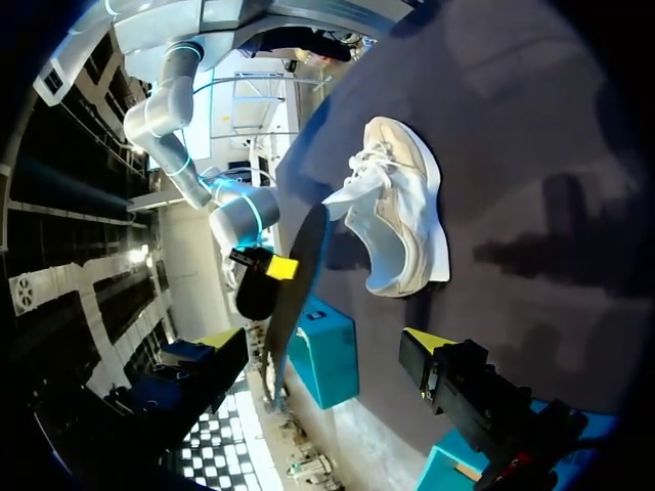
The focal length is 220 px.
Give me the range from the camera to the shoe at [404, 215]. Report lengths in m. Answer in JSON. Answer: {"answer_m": 0.25}
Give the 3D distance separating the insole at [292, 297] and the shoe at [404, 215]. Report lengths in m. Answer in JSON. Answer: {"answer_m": 0.16}
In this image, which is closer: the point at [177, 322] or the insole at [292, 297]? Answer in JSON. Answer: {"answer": "insole at [292, 297]"}
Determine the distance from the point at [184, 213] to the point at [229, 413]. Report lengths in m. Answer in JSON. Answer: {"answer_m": 7.06}
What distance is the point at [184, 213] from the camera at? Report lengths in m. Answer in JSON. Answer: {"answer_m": 5.86}
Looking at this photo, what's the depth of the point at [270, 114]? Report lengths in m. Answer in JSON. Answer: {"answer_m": 3.31}
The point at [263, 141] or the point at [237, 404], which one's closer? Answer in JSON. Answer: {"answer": "point at [263, 141]"}
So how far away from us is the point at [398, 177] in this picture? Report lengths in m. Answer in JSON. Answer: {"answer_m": 0.27}
